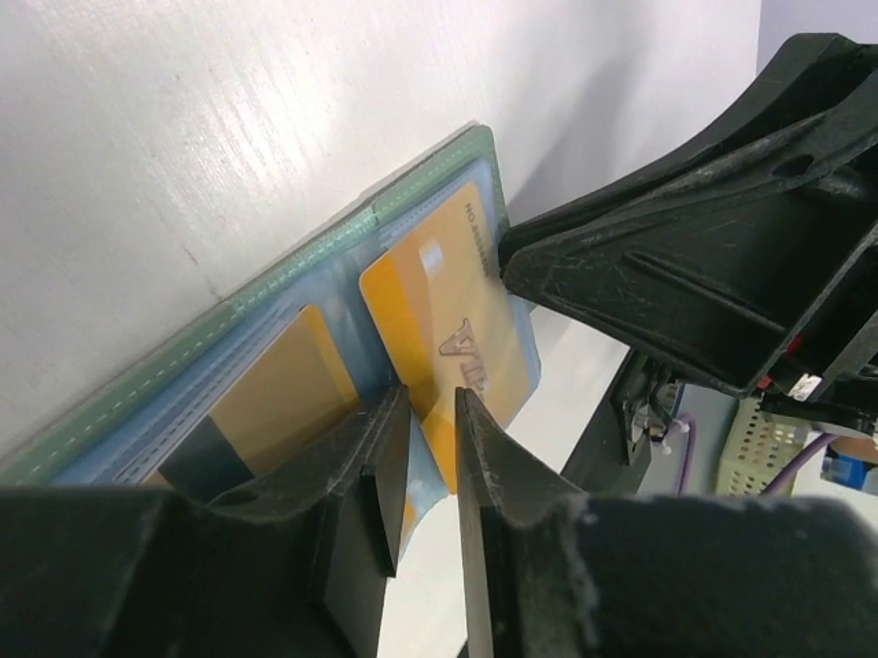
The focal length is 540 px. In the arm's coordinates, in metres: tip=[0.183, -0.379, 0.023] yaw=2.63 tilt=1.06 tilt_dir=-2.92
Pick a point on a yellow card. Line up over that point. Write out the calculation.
Yellow card: pixel (434, 294)
Going straight down, the gripper lands at: (426, 387)
Gap right in the picture ~ 0.003 m
Gap up in the picture ~ 0.026 m
Picture right, in the arm's axes = (cos(yaw), sin(yaw)) = (cos(2.63), sin(2.63)) = (-0.872, 0.490)
Picture up, in the arm's axes = (-sin(yaw), cos(yaw)) = (-0.490, -0.872)
Move = gap right * picture right + gap up * picture up = 0.003 * (-0.872, 0.490) + 0.026 * (-0.490, -0.872) = (-0.015, -0.021) m
Goal = tip + move = (0.183, -0.379) + (-0.015, -0.021) = (0.168, -0.400) m
Distance to move = sqrt((-0.015)**2 + (-0.021)**2) = 0.026 m
Already lined up (within 0.02 m)? 0.026 >= 0.02, so no
